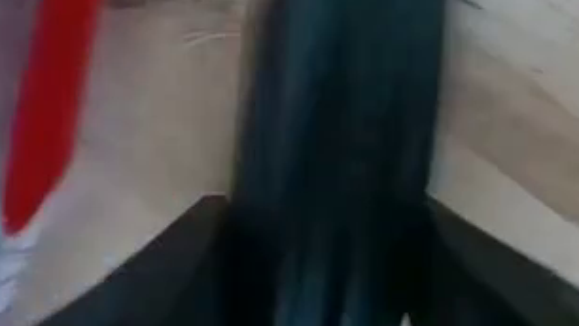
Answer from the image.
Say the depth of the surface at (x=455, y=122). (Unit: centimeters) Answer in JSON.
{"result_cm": 9.8}
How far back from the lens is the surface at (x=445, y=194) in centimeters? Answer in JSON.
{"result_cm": 10.2}
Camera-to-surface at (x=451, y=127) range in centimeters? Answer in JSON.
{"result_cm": 9.9}
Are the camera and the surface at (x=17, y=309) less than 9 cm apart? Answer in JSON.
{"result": false}
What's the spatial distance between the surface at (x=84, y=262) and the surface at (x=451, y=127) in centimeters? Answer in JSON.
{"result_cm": 6.7}
